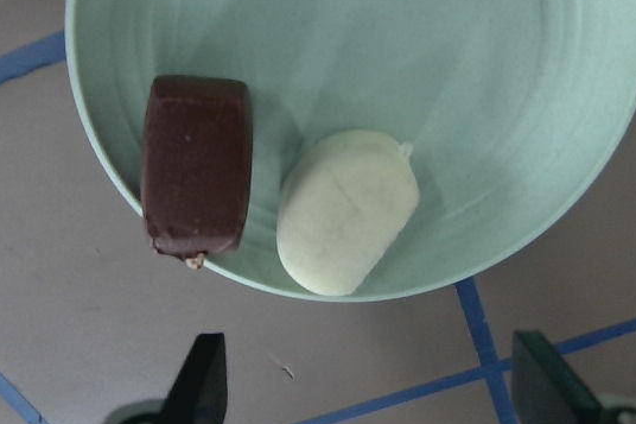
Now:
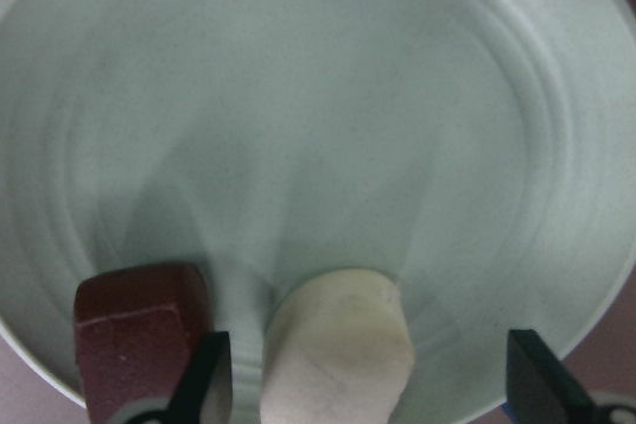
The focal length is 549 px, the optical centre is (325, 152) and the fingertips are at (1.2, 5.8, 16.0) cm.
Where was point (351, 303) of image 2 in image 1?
[374, 147]
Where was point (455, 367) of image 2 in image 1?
[436, 242]
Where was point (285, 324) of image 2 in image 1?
[313, 159]
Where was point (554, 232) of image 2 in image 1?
[544, 134]
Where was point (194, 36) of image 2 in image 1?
out of view
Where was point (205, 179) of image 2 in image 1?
[274, 19]
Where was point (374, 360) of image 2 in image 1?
[387, 193]
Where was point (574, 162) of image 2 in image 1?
[574, 73]
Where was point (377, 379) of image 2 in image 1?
[386, 210]
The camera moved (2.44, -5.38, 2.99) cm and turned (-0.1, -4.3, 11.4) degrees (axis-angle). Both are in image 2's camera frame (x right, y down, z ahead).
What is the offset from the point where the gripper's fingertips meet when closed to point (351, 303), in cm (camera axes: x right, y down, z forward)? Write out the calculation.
Same point in image 1: (374, 147)
Lens distortion: small
Without the rotation = (374, 147) rotated by (0.1, 4.3, -11.4) degrees = (414, 132)
Shift in y = 132 - 303 = -171 px
Pixels from centre = 132 - 152 = -20 px
Depth = (focal length * move down - pixels from centre * move ahead) / shift = (549 * (-5.38) - (-20) * 2.99) / (-171) = (-2953.62 - (-59.8)) / (-171) = -2893.82 / (-171) = 16.9 cm
Right of the camera = (x - centre x) * depth / focal length = (351 - 325) * 16.9 / 549 = 0.8 cm
Down from the camera = (y - centre y) * depth / focal length = (303 - 152) * 16.9 / 549 = 4.6 cm
Offset = (right, down, depth) - fingertips = (0.8, 4.6, 16.9) - (1.2, 5.8, 16.0) = (-0.4, -1.2, 0.9) cm
Between the fingers? maybe
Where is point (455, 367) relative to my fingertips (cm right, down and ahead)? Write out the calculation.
Same point in image 1: (436, 242)
Lens distortion: small
Without the rotation = (436, 242) rotated by (0.1, 4.3, -11.4) degrees = (495, 214)
Shift in y = 214 - 367 = -153 px
Pixels from centre = 214 - 152 = 62 px
Depth = (focal length * move down - pixels from centre * move ahead) / shift = (549 * (-5.38) - 62 * 2.99) / (-153) = (-2953.62 - 185.38) / (-153) = -3139 / (-153) = 20.5 cm
Right of the camera = (x - centre x) * depth / focal length = (455 - 325) * 20.5 / 549 = 4.9 cm
Down from the camera = (y - centre y) * depth / focal length = (367 - 152) * 20.5 / 549 = 8.0 cm
Offset = (right, down, depth) - fingertips = (4.9, 8.0, 20.5) - (1.2, 5.8, 16.0) = (3.7, 2.2, 4.5) cm
Between the fingers? no
